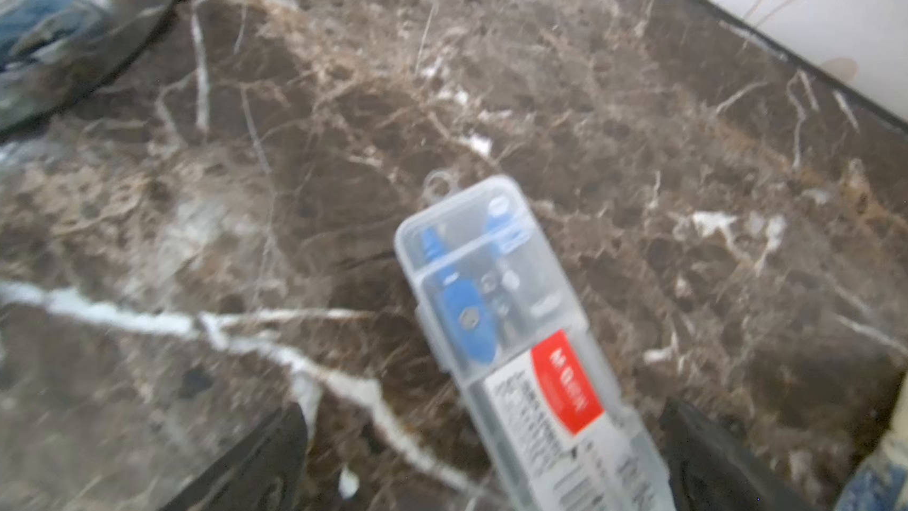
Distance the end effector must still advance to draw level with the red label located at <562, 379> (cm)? Around 0.8 cm
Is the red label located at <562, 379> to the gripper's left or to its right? Right
